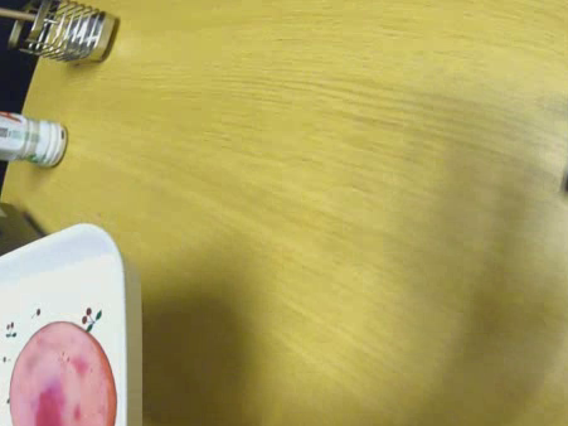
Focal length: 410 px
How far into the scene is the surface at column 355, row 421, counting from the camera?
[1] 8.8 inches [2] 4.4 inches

[1] 8.8 inches

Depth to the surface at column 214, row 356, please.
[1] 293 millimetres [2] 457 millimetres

[1] 293 millimetres

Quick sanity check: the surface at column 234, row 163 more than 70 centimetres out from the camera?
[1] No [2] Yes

[1] No

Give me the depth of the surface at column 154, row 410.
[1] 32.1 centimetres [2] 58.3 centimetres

[1] 32.1 centimetres

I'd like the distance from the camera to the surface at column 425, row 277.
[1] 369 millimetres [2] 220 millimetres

[2] 220 millimetres

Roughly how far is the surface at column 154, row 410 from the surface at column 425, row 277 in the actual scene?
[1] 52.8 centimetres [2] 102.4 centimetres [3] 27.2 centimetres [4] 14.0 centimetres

[3] 27.2 centimetres

